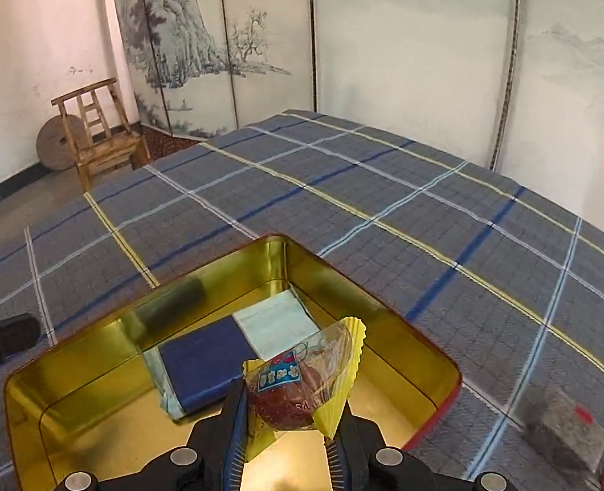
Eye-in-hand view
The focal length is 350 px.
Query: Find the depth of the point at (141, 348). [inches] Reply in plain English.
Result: I'd estimate 9.2 inches.
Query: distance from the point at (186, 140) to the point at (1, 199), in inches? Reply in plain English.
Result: roughly 78.5 inches
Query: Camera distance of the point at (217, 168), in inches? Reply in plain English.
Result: Estimated at 19.4 inches.
